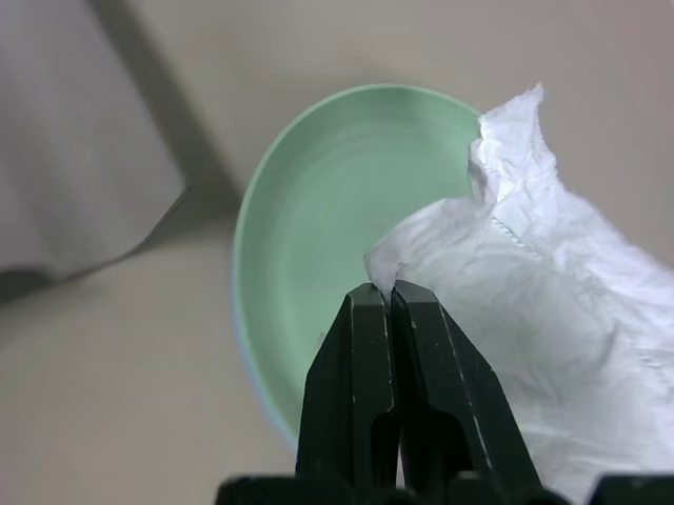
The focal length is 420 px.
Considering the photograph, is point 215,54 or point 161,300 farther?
point 215,54

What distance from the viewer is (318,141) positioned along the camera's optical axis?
0.672 feet

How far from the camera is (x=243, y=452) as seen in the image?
0.173m

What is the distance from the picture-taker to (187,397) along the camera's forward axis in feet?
0.557

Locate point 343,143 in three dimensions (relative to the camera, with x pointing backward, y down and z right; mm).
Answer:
(-213, -56, 5)

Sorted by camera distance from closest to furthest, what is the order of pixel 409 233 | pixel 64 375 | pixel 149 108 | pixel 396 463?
pixel 396 463
pixel 409 233
pixel 64 375
pixel 149 108

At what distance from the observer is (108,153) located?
0.175 meters

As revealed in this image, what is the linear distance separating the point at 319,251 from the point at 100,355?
0.100 m

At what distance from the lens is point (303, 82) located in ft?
0.743

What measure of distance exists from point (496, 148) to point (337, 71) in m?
0.146

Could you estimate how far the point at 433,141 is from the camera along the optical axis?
0.238 m

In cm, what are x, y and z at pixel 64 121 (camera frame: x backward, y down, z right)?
(-17.2, -5.6, -11.3)

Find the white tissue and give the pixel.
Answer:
[558, 316]

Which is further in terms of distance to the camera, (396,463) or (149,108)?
(149,108)

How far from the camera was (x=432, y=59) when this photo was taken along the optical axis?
0.280 metres

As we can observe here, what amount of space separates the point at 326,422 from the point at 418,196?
0.602 ft

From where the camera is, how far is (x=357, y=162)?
0.215 meters
